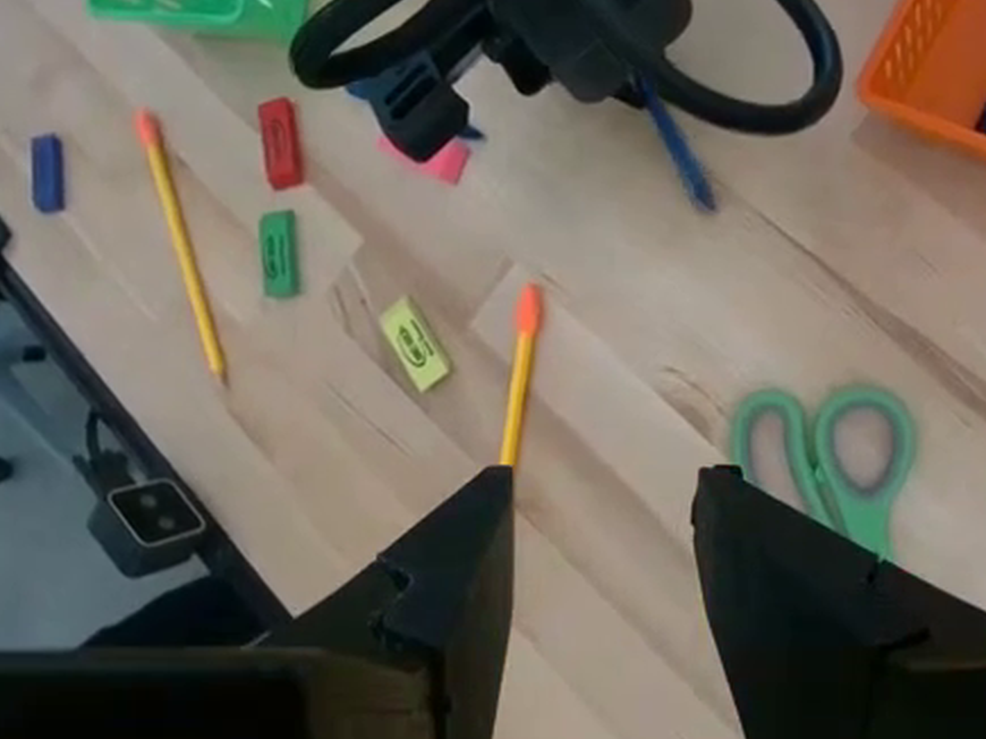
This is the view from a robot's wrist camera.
Going by the picture from the wrist, should the gripper shift up or shift down to point at the red eraser @ (x=279, y=114)? Reply in plain English.
=> Looks like up.
What forward distance along the tool axis separates the fingertips from the scissors @ (x=848, y=504)? Roughly is fine. Reply in plain English.
=> I'd say 174 mm.
Robot, how far up or down in your own frame do you need to shift to line up with the scissors @ (x=848, y=504)? Roughly is fine. Reply in plain English.
=> Jog 105 mm down.
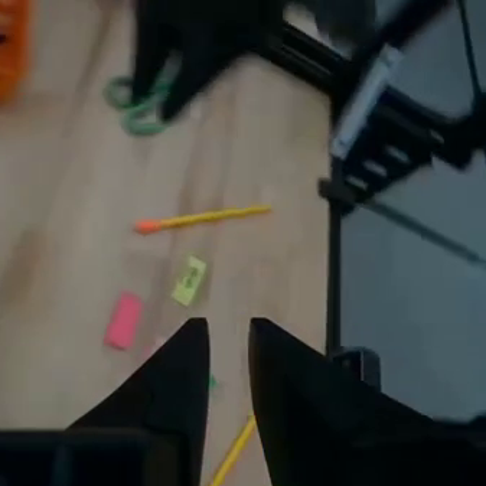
Going by the picture from the wrist, should the gripper shift up or shift down to point at the pencil @ (x=243, y=439)? Reply in plain English.
=> Looks like down.
What forward distance along the tool axis separates the fingertips from the pencil @ (x=243, y=439)? Roughly is fine. Reply in plain English.
=> I'd say 249 mm.
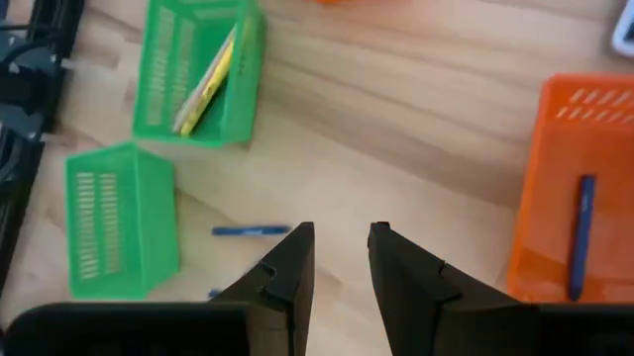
Going by the picture from the wrist, should the gripper shift up or shift down to point at the orange bin @ (x=584, y=127)? Reply in plain English.
=> Looks like up.
What forward distance along the tool axis separates the fingertips from the blue pen @ (x=588, y=179)? Roughly is fine. Reply in plain English.
=> I'd say 106 mm.
